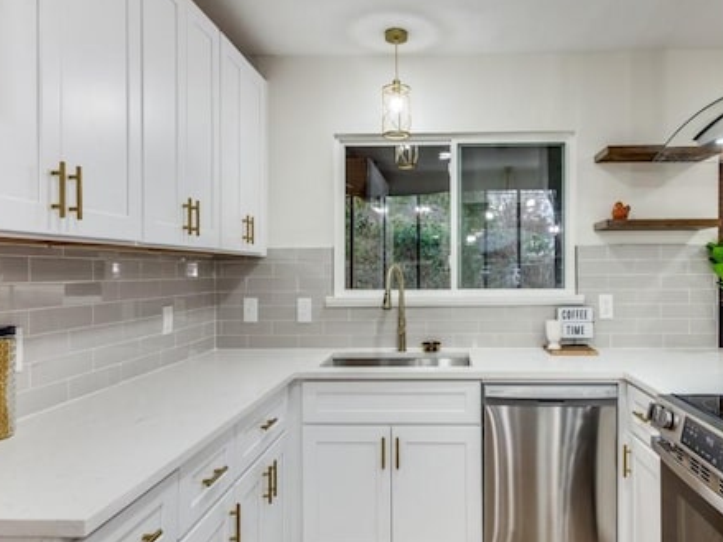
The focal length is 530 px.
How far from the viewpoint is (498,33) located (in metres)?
2.51

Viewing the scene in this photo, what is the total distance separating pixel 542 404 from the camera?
2208 millimetres

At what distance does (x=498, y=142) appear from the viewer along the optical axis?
2.90 meters

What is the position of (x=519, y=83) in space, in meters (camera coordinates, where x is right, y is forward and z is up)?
(0.86, 2.79, 1.02)

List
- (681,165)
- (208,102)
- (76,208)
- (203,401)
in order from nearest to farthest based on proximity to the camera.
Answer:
(76,208), (203,401), (208,102), (681,165)

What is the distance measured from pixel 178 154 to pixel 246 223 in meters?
0.71

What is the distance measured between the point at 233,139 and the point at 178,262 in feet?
2.10

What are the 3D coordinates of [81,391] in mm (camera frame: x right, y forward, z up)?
(-926, 1931, -400)

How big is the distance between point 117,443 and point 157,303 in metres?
1.08

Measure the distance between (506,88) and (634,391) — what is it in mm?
1690

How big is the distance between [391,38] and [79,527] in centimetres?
235

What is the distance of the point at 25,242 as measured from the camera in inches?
59.9

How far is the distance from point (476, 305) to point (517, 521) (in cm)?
107

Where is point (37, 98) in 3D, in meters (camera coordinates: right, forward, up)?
(-0.72, 1.28, 0.39)

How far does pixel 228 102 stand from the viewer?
2.38m

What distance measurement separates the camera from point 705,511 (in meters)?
1.42

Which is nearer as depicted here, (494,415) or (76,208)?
(76,208)

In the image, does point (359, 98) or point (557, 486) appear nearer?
point (557, 486)

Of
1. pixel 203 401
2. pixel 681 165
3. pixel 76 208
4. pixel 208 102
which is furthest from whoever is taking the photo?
pixel 681 165

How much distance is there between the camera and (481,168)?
2.95m

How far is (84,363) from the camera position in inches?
76.9

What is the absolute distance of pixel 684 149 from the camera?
2286 mm

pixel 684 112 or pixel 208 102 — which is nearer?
pixel 208 102
